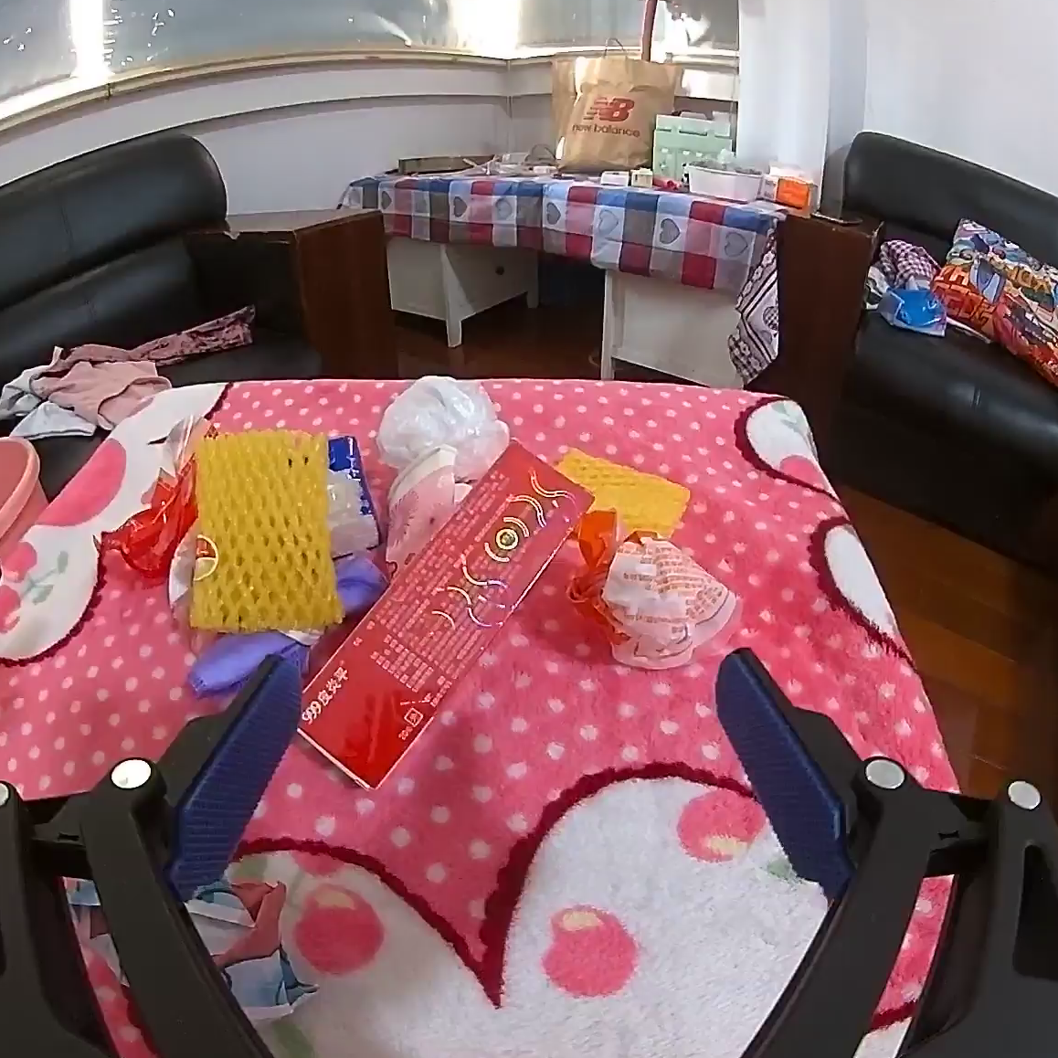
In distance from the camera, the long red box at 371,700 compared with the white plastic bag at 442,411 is closer.
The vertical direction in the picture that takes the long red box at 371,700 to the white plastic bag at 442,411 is up.
